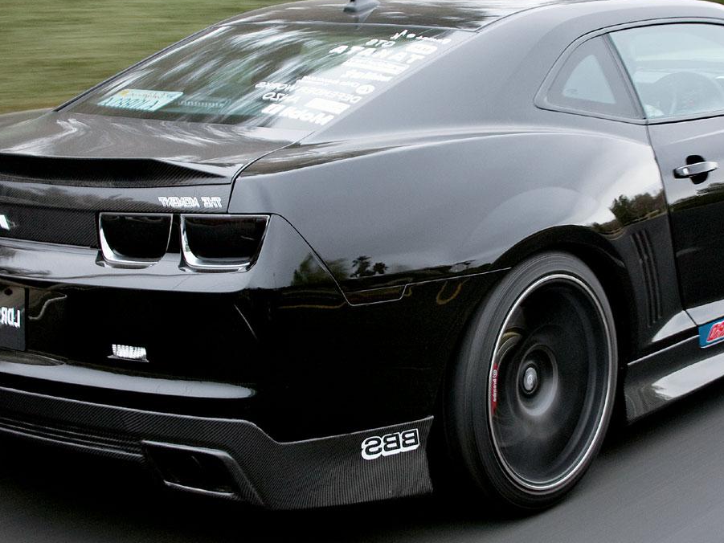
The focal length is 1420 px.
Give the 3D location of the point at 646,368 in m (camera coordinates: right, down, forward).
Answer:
(0.84, 0.29, 4.18)

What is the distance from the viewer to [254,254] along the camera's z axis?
3.23 metres

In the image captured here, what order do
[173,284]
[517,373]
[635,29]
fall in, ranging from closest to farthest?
[173,284] < [517,373] < [635,29]

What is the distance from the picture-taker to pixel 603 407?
4005 millimetres

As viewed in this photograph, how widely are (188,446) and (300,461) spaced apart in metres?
0.27

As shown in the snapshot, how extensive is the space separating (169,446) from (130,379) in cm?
18

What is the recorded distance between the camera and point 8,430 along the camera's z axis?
3.55m

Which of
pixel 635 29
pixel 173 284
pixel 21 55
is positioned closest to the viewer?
pixel 173 284

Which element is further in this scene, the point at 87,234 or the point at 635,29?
the point at 635,29

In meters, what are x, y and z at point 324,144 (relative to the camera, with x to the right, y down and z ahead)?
(-0.09, -0.32, 3.54)

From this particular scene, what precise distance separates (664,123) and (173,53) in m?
1.60

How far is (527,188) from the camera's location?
3742mm

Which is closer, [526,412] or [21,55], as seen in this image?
[526,412]

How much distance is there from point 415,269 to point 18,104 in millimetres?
7722

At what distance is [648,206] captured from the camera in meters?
4.11

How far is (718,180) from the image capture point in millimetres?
4384

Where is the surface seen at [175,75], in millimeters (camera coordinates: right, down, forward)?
(-573, -605, 4368)

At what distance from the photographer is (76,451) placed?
11.3 ft

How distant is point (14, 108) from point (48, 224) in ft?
24.2

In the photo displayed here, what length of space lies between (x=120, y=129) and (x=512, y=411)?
130cm

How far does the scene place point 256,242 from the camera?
10.6 ft

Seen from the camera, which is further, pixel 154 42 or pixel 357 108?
pixel 154 42

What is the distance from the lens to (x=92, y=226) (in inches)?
132
